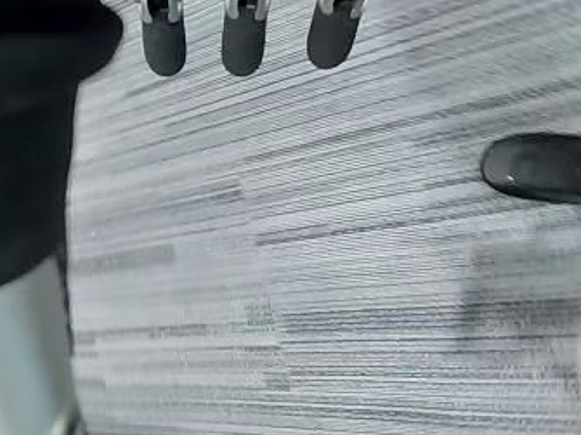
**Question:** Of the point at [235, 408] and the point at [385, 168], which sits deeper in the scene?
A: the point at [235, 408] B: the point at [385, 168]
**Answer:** A

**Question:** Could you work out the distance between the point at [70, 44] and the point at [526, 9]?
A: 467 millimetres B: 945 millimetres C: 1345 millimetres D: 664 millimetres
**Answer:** D

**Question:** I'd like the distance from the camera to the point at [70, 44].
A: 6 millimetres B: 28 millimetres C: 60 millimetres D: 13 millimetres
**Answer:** C

